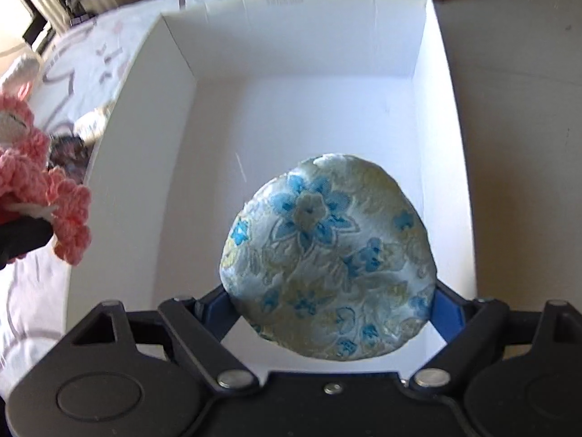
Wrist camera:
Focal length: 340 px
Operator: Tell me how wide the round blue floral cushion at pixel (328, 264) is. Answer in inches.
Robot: Looks like 2.8 in.
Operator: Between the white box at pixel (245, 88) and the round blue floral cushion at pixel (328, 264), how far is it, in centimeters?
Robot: It's about 30.1 cm.
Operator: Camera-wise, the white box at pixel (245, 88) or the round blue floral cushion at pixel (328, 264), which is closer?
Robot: Closer: the round blue floral cushion
